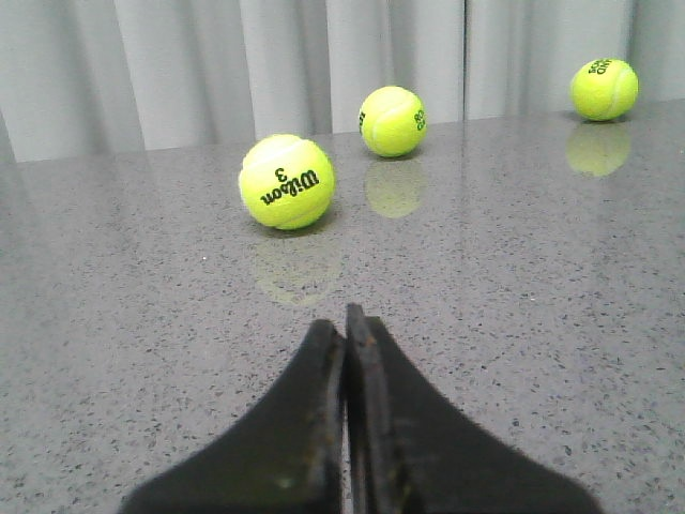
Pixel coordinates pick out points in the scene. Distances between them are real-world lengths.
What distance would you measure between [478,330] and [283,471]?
0.20 meters

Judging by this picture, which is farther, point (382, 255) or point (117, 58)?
point (117, 58)

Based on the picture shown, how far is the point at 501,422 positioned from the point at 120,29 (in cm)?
57.0

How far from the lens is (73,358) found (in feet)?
0.85

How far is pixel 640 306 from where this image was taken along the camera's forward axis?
10.08 inches

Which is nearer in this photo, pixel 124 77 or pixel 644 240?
pixel 644 240

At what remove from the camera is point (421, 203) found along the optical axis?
40.6 centimetres

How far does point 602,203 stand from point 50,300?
0.37m

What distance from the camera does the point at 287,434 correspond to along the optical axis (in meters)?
0.07

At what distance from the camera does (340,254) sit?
337 mm

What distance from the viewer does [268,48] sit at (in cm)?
59.5

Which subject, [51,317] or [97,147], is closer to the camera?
[51,317]

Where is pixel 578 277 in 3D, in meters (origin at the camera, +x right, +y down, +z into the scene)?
(0.127, 0.024, 0.286)

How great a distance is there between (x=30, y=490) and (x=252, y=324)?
0.12 meters

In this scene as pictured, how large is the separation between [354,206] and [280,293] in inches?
5.36

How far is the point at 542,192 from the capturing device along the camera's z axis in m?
0.40

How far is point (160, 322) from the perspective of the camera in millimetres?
281

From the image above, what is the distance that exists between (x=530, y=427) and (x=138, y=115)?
568 mm

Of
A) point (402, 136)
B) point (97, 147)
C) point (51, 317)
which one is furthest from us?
point (97, 147)

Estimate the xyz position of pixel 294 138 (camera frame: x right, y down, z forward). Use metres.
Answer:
(-0.034, -0.065, 0.363)

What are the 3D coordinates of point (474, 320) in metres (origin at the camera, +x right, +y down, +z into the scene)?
(0.064, 0.043, 0.258)

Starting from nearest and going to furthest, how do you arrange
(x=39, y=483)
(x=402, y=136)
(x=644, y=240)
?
(x=39, y=483) → (x=644, y=240) → (x=402, y=136)

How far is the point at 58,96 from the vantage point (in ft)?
1.97
